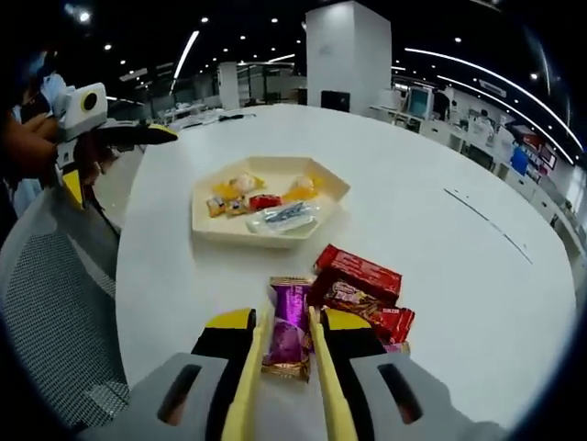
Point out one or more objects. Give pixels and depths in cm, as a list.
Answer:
- purple-wrapped candy [288, 323]: 12.5 cm
- round white table [440, 276]: 16.5 cm
- cream hexagonal tray [213, 232]: 18.1 cm

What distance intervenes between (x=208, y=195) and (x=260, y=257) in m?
0.145

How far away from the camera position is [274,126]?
0.689 meters

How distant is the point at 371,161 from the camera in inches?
15.89

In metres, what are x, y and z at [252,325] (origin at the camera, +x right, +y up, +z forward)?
(-0.018, -0.048, 0.082)

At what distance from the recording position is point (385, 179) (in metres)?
0.334

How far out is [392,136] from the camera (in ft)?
2.100

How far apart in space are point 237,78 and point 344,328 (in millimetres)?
6825

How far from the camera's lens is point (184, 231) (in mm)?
232

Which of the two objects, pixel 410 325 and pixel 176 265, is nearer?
pixel 410 325

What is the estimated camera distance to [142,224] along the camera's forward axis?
24.6cm

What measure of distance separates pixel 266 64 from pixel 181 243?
6.714m

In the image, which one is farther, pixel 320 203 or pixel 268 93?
pixel 268 93

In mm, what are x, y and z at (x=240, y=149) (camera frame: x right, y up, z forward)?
(-130, 202, 478)

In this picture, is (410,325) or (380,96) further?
(380,96)

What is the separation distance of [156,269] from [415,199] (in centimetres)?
39.6

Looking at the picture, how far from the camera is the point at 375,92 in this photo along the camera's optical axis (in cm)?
223.5

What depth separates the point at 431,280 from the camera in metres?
0.162
